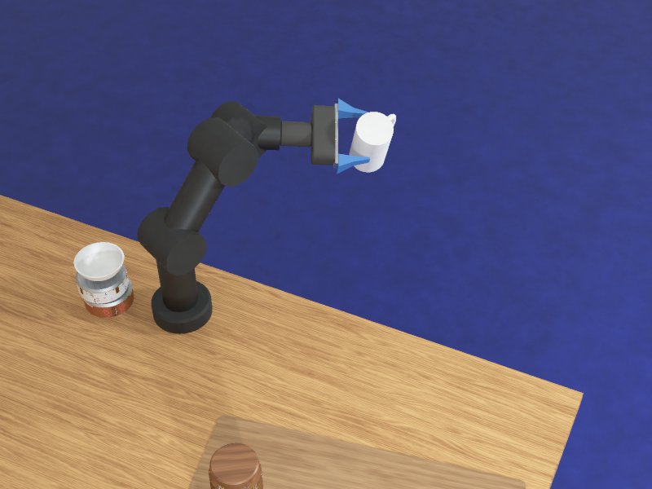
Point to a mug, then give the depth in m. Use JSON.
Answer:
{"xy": [372, 139], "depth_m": 1.839}

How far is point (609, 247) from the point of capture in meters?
3.100

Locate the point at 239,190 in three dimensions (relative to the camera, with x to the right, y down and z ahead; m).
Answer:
(-0.267, -0.167, 3.284)

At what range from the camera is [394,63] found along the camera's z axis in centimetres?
374.3

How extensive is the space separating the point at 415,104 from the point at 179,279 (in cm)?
199.6

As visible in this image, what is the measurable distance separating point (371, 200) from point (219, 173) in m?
1.651

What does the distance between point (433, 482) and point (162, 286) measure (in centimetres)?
54.1

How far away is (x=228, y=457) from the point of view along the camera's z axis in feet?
4.732

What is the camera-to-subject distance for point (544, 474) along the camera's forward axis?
5.242 ft

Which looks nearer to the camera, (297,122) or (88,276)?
(88,276)

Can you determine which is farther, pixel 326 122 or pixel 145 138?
pixel 145 138

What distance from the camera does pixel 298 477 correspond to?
1.595 metres

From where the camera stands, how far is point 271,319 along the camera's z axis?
181.7 centimetres

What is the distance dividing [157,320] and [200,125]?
1.152ft

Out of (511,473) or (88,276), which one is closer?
(511,473)

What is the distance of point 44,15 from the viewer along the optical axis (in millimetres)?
3976

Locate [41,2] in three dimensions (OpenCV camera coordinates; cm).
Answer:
(-107.5, -91.7, 403.9)

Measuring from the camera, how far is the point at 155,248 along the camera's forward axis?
1676mm
